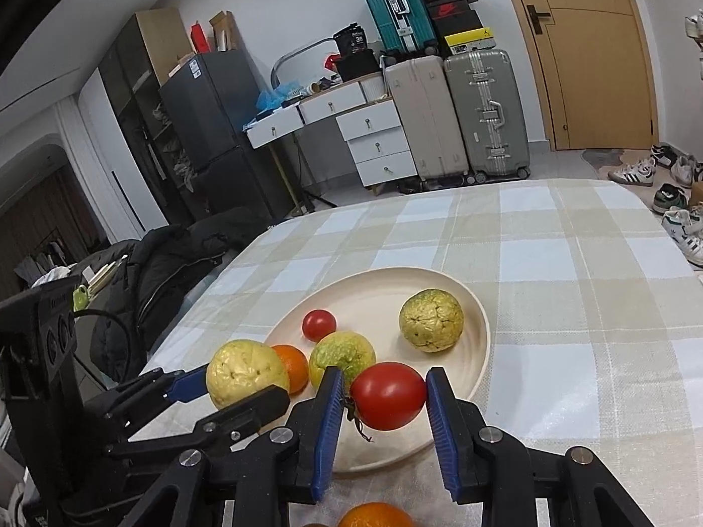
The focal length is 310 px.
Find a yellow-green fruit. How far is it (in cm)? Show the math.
Pixel: (432, 318)
Edge pixels: (401, 332), (461, 309)
Apparent size = √((461 - 401)² + (332 - 309)²) = 64 px
True size ≈ 5.0 cm
Depth = focal length · true size / apparent size = 310 · 5.0 / 64 = 24.2 cm
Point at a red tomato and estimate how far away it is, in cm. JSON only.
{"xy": [387, 393], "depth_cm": 11.1}
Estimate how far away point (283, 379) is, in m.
0.161
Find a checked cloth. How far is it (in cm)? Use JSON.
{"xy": [614, 354], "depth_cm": 19.1}
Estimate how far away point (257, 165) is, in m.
2.045
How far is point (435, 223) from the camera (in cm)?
44.1
